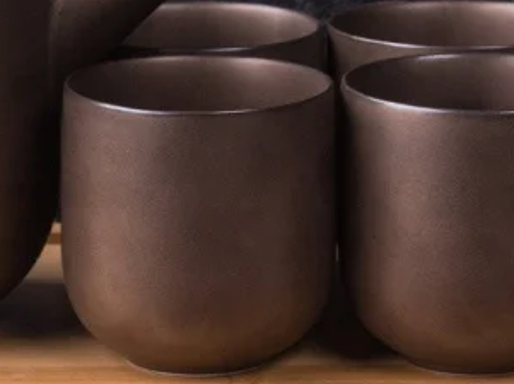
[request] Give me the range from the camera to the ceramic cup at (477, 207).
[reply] I'd estimate 78.1 cm.
